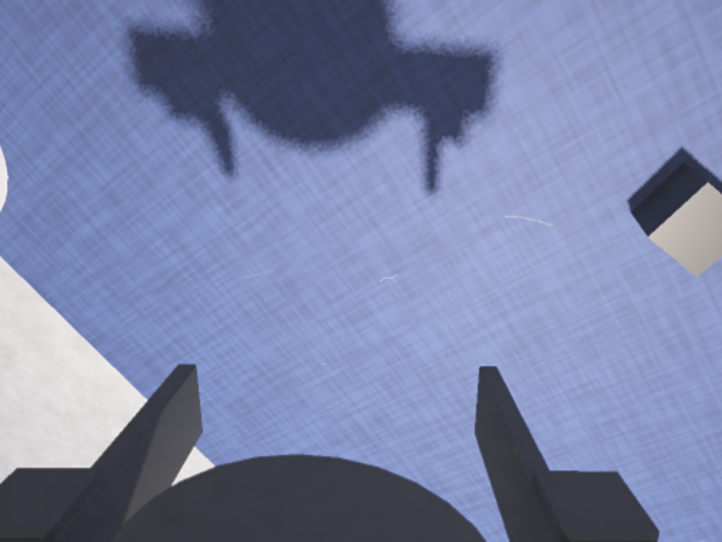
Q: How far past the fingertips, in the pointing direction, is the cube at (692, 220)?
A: The approach-axis offset between the TCP and the cube at (692, 220) is 8.0 cm.
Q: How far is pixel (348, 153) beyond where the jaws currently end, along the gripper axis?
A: The along-axis distance from the fingertips to pixel (348, 153) works out to 12.4 cm.
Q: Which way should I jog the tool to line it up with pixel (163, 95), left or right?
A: To line up with pixel (163, 95), the gripper must shift left.
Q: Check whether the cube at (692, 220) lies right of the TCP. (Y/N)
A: Y.
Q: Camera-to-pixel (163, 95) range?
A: The camera's distance to pixel (163, 95) comes out to 25.4 cm.
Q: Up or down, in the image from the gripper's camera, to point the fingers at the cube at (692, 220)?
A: Pointing the TCP at the cube at (692, 220) means moving it in the image up.
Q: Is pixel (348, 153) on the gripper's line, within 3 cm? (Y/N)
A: N.
